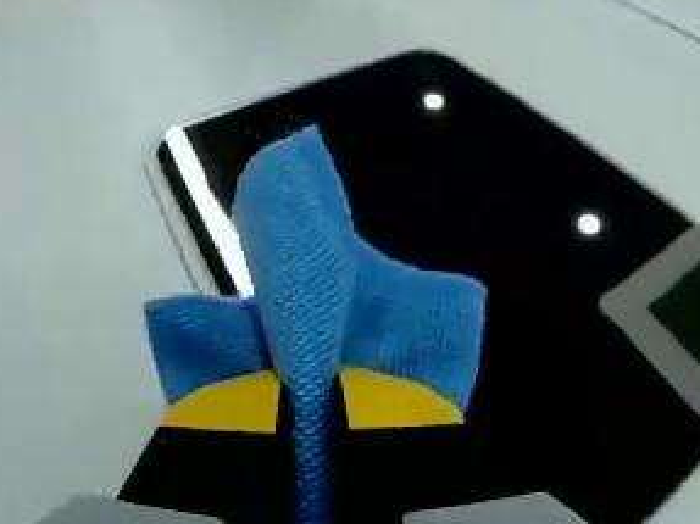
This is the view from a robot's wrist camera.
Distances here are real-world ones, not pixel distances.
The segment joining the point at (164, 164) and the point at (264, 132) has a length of 0.05 metres.
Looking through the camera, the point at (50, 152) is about 0.22 metres away.
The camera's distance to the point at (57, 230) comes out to 0.19 metres.
